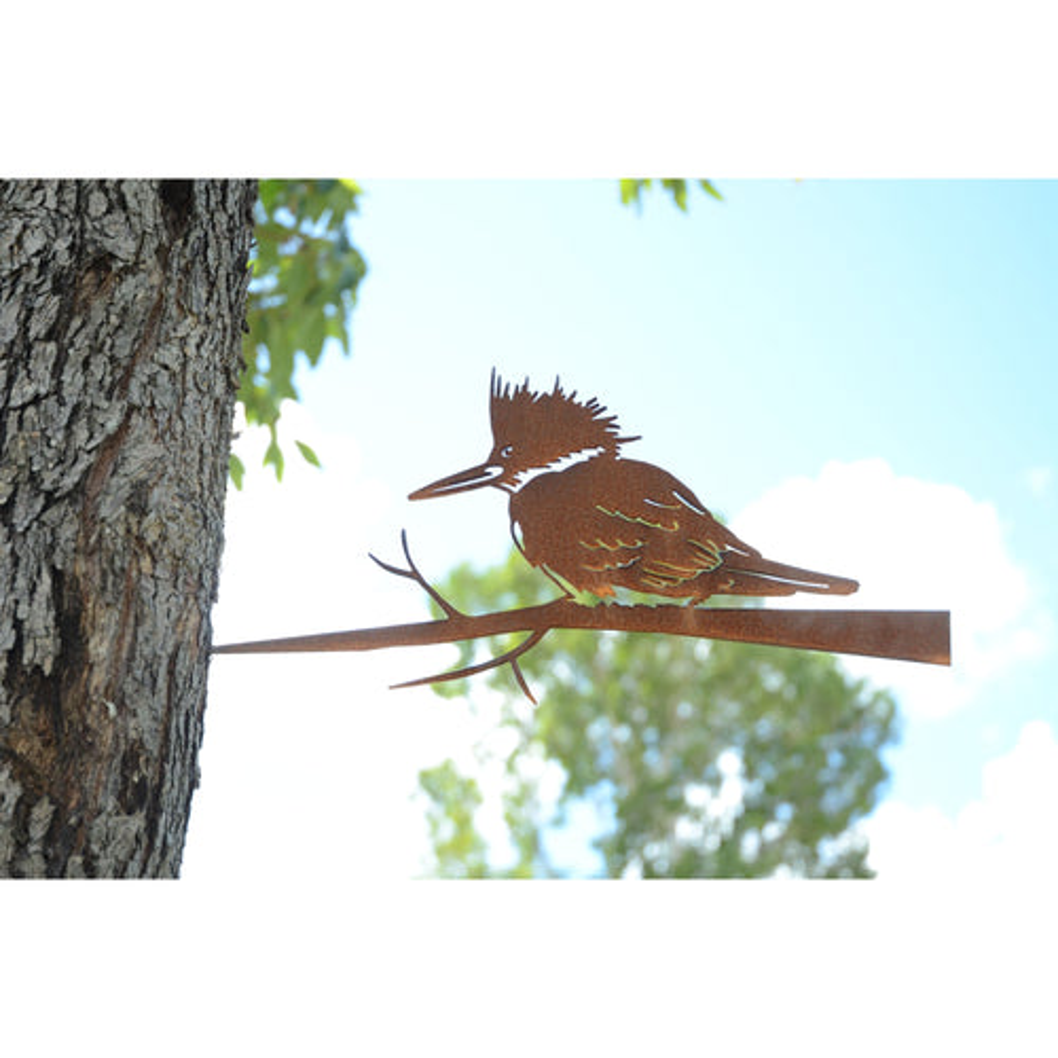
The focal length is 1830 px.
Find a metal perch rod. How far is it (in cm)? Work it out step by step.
Pixel: (659, 618)
Edges: (214, 650), (944, 625)
Size in the image = sqrt((944 - 214)^2 + (650 - 625)^2) = 730 px
True size ≈ 40.0 cm
Depth = focal length * true size / size in the image = 1830 * 40.0 / 730 = 100.3 cm
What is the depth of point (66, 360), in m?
1.002
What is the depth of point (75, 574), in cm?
95.9
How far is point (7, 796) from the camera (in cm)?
91.8
